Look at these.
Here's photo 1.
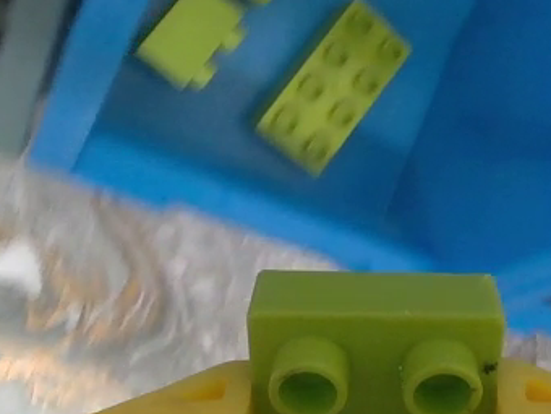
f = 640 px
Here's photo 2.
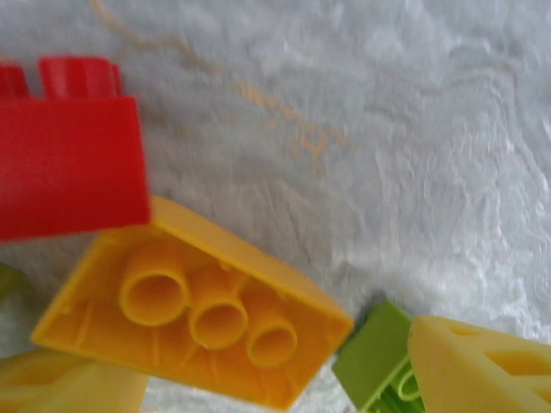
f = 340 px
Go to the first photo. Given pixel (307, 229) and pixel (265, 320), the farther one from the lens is pixel (307, 229).
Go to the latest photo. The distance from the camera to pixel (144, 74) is 7 cm.
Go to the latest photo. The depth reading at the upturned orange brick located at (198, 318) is 7 cm.
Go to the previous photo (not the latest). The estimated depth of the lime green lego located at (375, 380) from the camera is 8 cm.
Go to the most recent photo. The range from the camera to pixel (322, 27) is 8 cm.
